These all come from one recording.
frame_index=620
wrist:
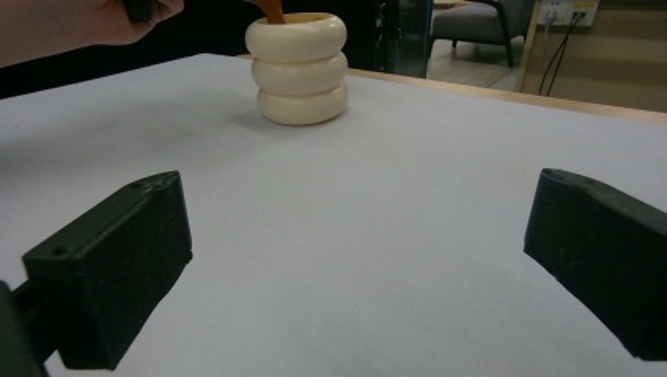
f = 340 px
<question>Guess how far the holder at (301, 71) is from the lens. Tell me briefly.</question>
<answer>Roughly 331 millimetres.</answer>
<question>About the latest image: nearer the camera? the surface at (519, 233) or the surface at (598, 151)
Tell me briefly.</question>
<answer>Going with the surface at (519, 233).</answer>
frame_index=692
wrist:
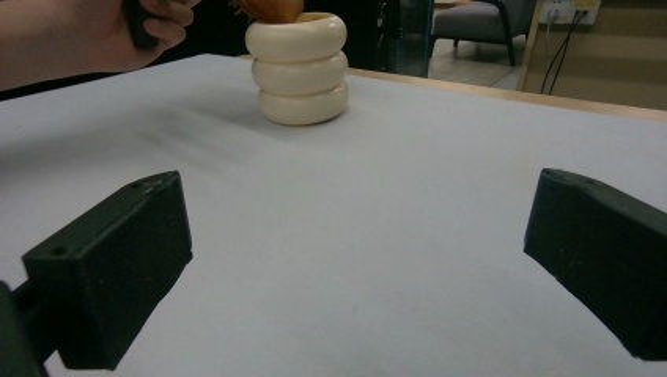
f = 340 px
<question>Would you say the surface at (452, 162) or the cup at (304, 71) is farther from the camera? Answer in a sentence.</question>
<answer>The cup at (304, 71) lies farther out.</answer>
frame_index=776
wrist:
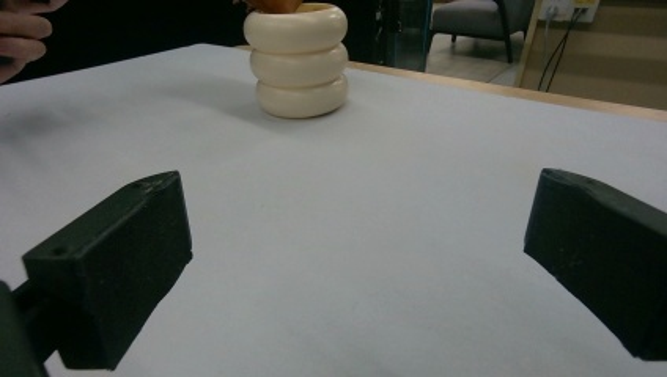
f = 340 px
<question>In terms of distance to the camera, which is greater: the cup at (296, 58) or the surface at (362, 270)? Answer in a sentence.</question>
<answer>My answer is the cup at (296, 58).</answer>
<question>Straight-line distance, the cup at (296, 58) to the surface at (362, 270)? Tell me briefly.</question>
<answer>Roughly 224 millimetres.</answer>
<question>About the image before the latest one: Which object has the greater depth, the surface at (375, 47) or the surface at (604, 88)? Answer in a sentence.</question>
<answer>The farther one is the surface at (375, 47).</answer>
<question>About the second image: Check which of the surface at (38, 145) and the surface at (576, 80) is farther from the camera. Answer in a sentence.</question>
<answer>The surface at (576, 80) is further away.</answer>
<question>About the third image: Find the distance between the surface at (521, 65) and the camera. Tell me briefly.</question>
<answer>Estimated at 1380 millimetres.</answer>
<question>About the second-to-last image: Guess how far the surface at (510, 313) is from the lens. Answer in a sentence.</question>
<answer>I'd say 160 millimetres.</answer>
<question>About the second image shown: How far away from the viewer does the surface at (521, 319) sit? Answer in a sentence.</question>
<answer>It's 157 millimetres away.</answer>
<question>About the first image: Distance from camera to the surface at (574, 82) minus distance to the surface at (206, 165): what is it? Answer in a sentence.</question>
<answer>It's 971 millimetres deeper.</answer>
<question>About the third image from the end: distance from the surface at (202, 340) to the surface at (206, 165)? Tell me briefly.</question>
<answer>Roughly 178 millimetres.</answer>
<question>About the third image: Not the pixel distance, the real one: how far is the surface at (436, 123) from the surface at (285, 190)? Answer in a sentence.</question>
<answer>The distance is about 175 millimetres.</answer>
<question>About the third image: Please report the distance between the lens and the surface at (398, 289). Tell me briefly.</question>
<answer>173 millimetres.</answer>
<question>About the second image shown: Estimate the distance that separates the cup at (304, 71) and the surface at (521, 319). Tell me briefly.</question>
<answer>Estimated: 272 millimetres.</answer>
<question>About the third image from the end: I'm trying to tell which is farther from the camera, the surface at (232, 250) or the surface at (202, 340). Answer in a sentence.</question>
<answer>That would be the surface at (232, 250).</answer>
